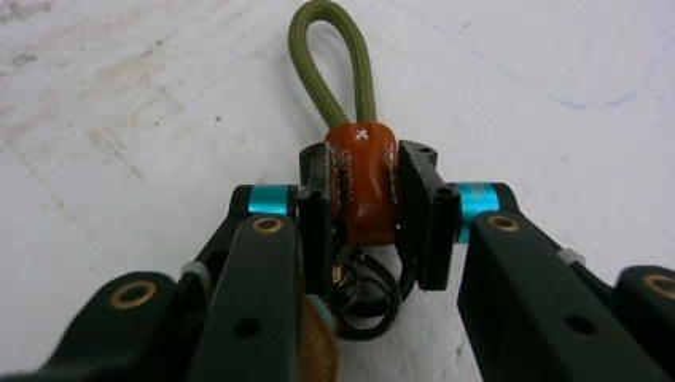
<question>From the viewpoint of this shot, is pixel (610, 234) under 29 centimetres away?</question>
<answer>yes</answer>
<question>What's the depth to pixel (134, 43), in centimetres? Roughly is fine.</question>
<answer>14 centimetres</answer>
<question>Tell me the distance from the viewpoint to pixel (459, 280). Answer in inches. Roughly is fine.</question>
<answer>4 inches</answer>
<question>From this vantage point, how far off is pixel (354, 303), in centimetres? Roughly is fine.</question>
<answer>10 centimetres</answer>
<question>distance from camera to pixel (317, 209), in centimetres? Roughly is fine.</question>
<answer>8 centimetres</answer>
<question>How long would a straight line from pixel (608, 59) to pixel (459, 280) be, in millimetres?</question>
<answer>133 millimetres</answer>
